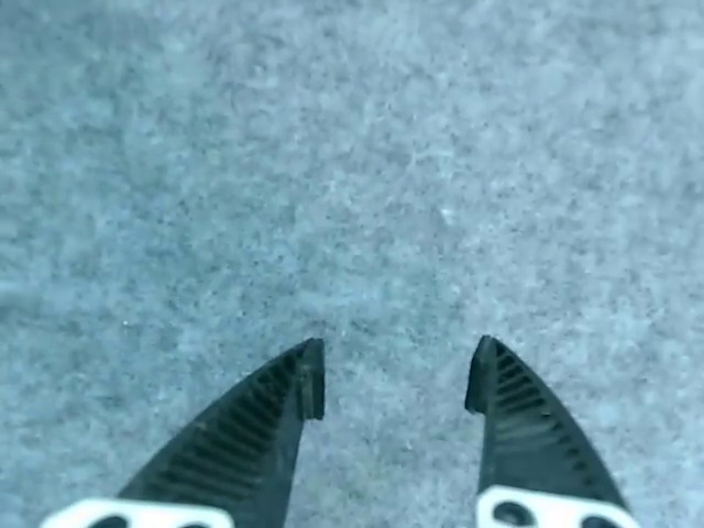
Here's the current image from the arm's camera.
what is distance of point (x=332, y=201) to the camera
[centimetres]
13 centimetres

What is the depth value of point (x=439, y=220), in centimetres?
13 centimetres

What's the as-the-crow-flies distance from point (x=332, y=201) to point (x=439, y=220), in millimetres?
28 millimetres

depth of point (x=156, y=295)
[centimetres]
13 centimetres

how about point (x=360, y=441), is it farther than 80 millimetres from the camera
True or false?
true

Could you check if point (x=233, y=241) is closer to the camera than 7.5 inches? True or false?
true

